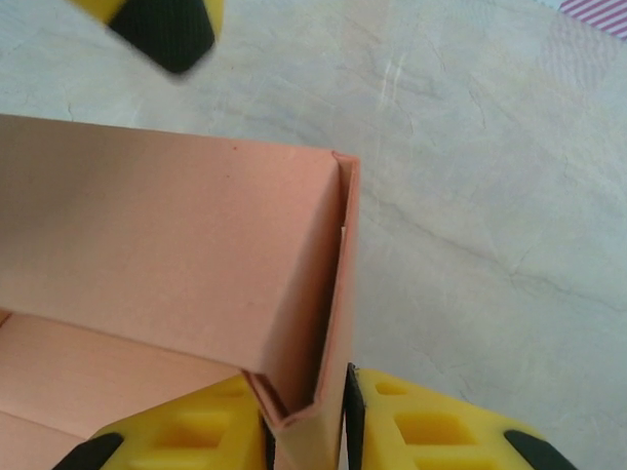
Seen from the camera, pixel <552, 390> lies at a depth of 16.3 cm.
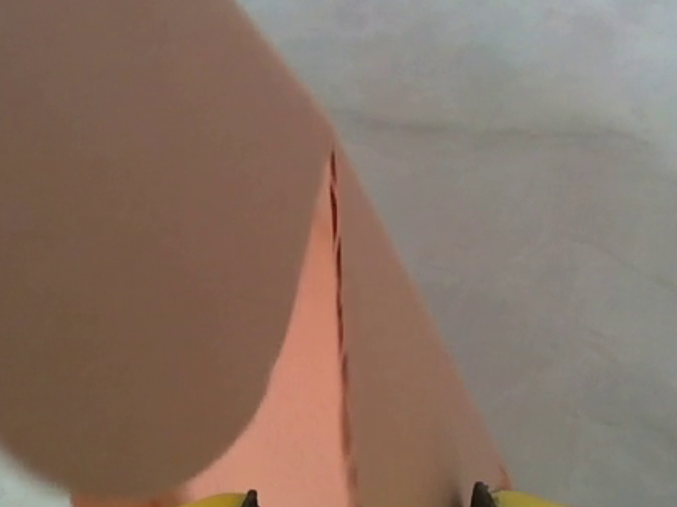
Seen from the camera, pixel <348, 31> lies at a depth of 36.1 cm.
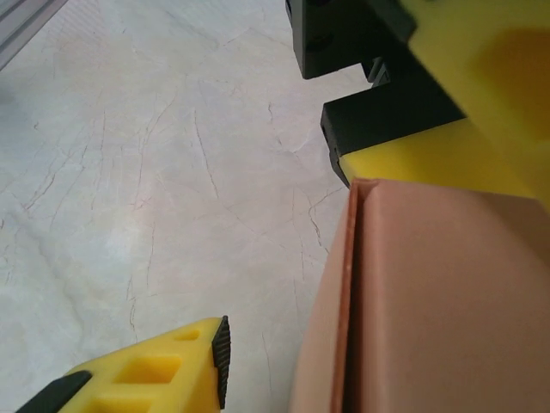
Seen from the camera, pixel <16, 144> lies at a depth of 20.9 cm.
